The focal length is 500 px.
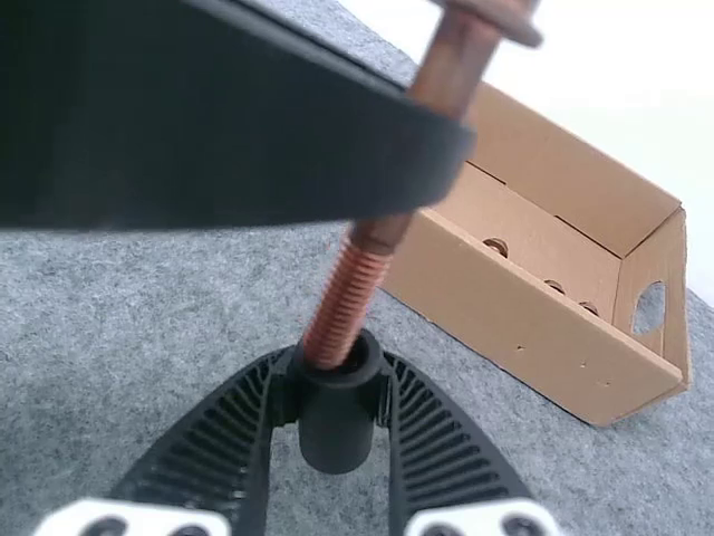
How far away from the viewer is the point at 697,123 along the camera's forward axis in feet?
1.284

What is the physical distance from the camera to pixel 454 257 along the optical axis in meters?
0.273

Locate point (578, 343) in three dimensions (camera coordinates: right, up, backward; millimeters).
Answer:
(112, -40, -267)

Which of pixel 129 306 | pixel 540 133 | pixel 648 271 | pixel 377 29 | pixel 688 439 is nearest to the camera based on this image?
pixel 129 306

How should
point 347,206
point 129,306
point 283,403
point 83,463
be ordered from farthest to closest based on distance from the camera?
point 129,306, point 83,463, point 283,403, point 347,206

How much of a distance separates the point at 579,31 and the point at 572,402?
0.304 m

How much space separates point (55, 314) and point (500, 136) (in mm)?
336

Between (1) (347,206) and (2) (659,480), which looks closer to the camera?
(1) (347,206)

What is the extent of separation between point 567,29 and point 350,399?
41.9 centimetres

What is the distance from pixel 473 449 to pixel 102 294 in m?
0.214

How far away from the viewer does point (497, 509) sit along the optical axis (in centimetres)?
7.5

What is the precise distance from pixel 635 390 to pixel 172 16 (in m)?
0.288

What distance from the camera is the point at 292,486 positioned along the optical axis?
0.222 metres

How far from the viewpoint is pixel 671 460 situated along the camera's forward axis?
30.9cm

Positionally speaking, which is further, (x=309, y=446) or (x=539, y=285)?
(x=539, y=285)

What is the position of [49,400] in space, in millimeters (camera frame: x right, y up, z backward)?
(-132, -55, -209)

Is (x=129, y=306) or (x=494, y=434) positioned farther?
(x=494, y=434)

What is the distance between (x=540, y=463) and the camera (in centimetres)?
27.5

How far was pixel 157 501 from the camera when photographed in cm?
7.8

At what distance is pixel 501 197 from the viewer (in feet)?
1.379

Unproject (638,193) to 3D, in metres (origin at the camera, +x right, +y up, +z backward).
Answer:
(0.210, 0.058, -0.391)

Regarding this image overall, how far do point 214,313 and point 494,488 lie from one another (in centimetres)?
20.4

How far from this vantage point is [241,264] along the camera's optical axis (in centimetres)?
28.6
